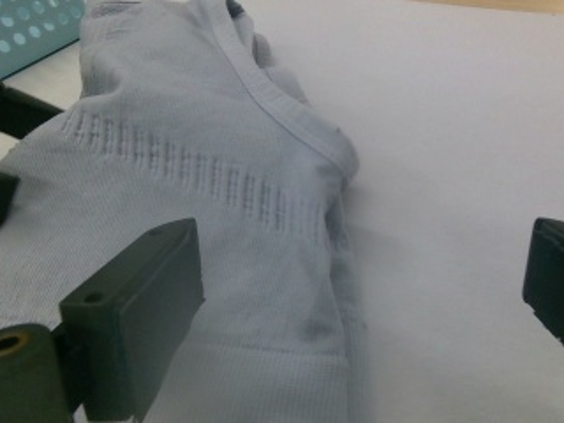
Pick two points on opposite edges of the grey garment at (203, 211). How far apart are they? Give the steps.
Actual span ≈ 12.9 cm
Edge pixels: (13, 211), (341, 211)
Span in pixels = 341 − 13 = 328 px
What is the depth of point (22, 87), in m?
0.32
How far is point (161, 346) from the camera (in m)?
0.08
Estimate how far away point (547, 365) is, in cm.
13.5
